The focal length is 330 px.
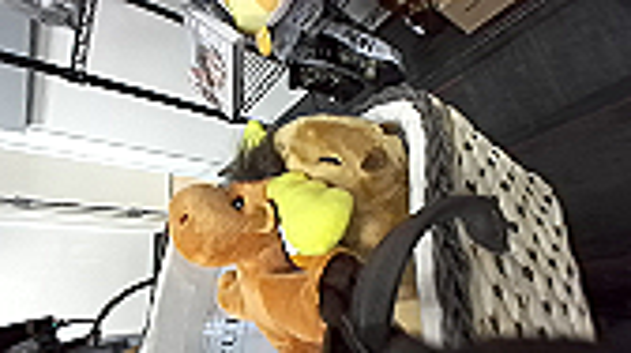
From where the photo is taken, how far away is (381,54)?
105.1 centimetres

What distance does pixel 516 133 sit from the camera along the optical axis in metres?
0.972

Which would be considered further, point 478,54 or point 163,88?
point 163,88

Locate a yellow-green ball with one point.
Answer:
[309,212]

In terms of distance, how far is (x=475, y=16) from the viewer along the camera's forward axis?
2.904 feet

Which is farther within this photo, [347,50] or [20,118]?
[20,118]

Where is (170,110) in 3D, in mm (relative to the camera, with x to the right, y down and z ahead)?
(-725, -368, 1751)

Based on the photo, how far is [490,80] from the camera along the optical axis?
3.543 ft

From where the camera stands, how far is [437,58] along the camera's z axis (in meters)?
1.276

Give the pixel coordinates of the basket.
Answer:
(531, 249)

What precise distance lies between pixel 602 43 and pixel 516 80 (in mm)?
209

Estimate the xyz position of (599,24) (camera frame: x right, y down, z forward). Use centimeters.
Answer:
(78.0, -41.3, 86.5)

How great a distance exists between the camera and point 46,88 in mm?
1521

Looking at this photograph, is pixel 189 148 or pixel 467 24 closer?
pixel 467 24

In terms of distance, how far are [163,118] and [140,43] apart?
51.1 cm

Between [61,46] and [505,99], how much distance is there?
1.692 m

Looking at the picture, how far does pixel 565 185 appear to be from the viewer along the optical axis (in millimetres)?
844

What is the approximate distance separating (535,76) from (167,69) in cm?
141.5

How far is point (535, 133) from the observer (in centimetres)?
93.0
